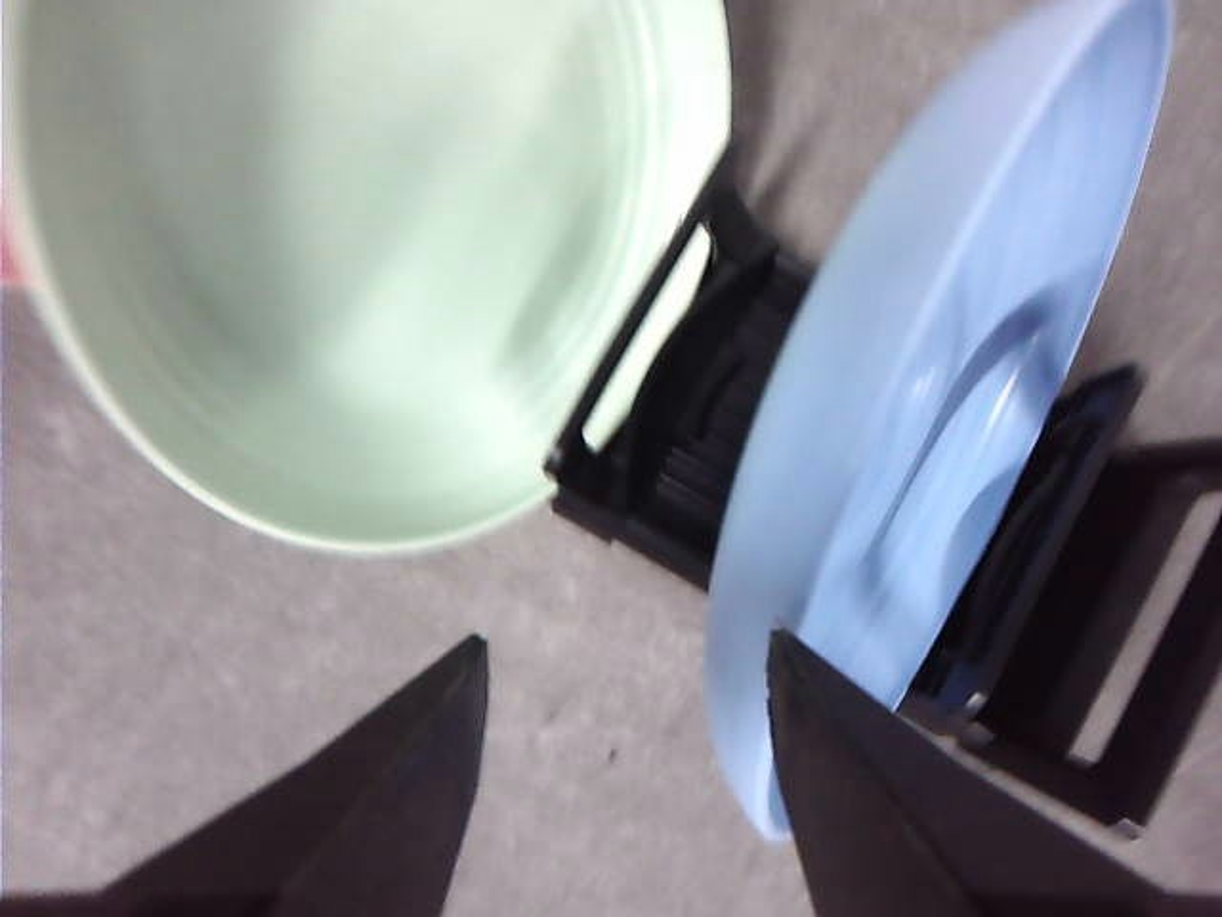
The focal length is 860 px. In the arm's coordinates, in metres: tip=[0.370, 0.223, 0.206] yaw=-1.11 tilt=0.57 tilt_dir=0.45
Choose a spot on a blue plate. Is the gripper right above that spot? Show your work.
Blue plate: pixel (955, 383)
Where the gripper would land: (622, 644)
Gap right in the picture ≈ 0.091 m
Gap up in the picture ≈ 0.073 m
Picture right, in the arm's axes = (cos(yaw), sin(yaw)) = (cos(-1.11), sin(-1.11)) = (0.445, -0.896)
Picture up, in the arm's axes = (-sin(yaw), cos(yaw)) = (0.896, 0.445)
Move = gap right × picture right + gap up × picture up = 0.091 × (0.445, -0.896) + 0.073 × (0.896, 0.445) = (0.106, -0.049) m
New position = tip + move = (0.370, 0.223) + (0.106, -0.049) = (0.476, 0.174) m
Length of the move = √(0.106² + (-0.049)²) = 0.117 m
Lined up (within 0.02 m)? 0.117 ≥ 0.02, so no
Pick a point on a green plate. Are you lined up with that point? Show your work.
Green plate: pixel (346, 251)
Where the gripper would land: (622, 644)
Gap right in the picture ≈ -0.071 m
Gap up in the picture ≈ 0.097 m
Picture right, in the arm's axes = (cos(yaw), sin(yaw)) = (cos(-1.11), sin(-1.11)) = (0.445, -0.896)
Picture up, in the arm's axes = (-sin(yaw), cos(yaw)) = (0.896, 0.445)
Move = gap right × picture right + gap up × picture up = -0.071 × (0.445, -0.896) + 0.097 × (0.896, 0.445) = (0.055, 0.107) m
New position = tip + move = (0.370, 0.223) + (0.055, 0.107) = (0.425, 0.330) m
Length of the move = √(0.055² + 0.107²) = 0.120 m
Lined up (within 0.02 m)? 0.120 ≥ 0.02, so no
